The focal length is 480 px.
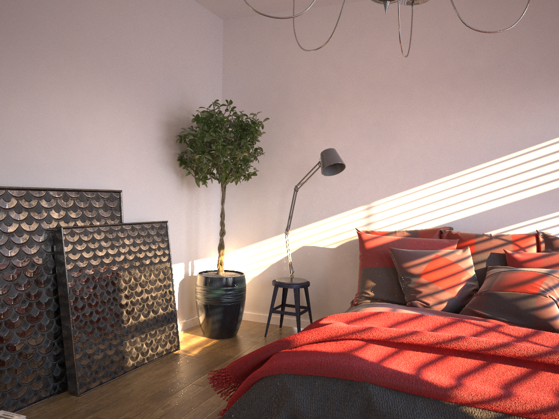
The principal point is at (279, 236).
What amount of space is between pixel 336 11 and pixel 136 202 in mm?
2388

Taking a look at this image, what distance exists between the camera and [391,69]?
13.3 ft

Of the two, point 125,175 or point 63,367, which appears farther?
point 125,175

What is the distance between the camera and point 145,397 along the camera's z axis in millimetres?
2903

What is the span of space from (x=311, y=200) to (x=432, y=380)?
105 inches

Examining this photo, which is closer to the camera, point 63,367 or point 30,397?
point 30,397

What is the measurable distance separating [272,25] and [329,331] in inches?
128

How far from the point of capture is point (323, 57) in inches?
169

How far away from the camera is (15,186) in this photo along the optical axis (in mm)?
2655

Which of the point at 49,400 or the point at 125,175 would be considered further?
the point at 125,175

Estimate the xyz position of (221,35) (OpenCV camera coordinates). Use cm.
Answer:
(-56, -194, 467)

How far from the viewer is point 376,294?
3.42 metres

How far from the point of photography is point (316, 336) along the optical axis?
231cm

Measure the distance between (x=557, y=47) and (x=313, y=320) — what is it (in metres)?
2.94

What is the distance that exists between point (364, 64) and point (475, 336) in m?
2.70

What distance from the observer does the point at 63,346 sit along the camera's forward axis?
117 inches

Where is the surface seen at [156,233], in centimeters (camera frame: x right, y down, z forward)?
(-93, -2, 367)

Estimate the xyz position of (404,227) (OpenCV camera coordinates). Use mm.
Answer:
(1064, -71, 4106)

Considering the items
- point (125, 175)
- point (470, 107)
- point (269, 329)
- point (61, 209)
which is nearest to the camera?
point (61, 209)

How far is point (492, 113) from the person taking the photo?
3776 millimetres

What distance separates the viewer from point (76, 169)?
124 inches

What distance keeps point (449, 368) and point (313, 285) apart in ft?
8.06

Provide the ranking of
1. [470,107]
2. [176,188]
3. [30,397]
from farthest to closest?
1. [176,188]
2. [470,107]
3. [30,397]
